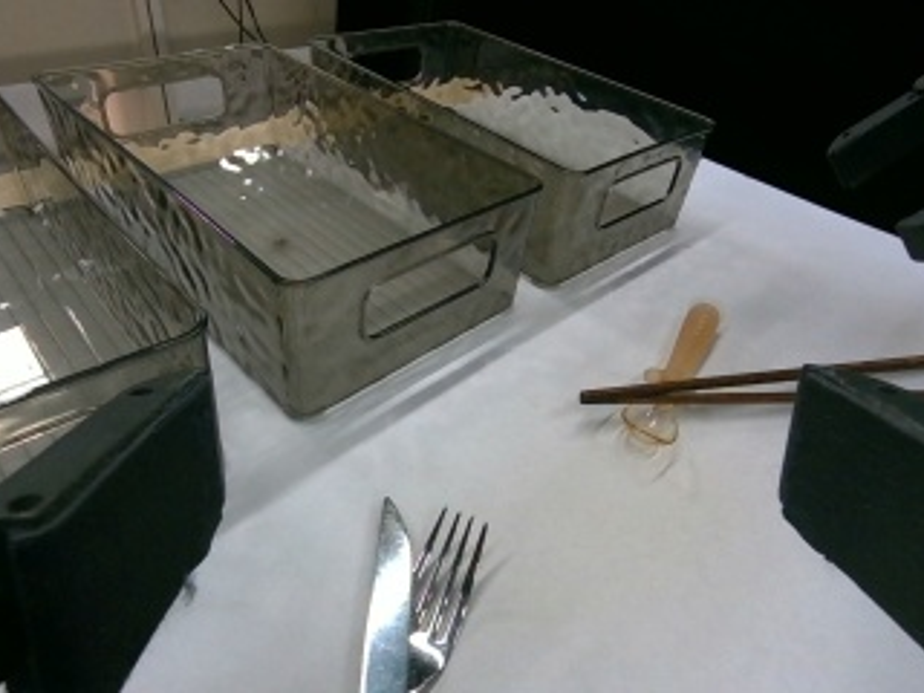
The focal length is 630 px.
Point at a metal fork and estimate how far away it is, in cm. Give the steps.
Position in the image: (437, 593)
Endpoints: (413, 596), (466, 609)
Size in the image = √((466 - 413)² + (609 - 596)²) = 55 px
Actual size ≈ 1.9 cm
Distance from the camera = focal length × actual size / size in the image = 630 × 1.9 / 55 = 21.8 cm
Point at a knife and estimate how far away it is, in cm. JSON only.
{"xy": [388, 630], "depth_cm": 21.1}
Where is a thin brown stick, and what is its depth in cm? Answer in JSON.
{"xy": [604, 397], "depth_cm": 29.8}
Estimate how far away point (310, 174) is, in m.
0.456
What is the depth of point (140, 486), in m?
0.069
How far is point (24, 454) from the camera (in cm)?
18.5
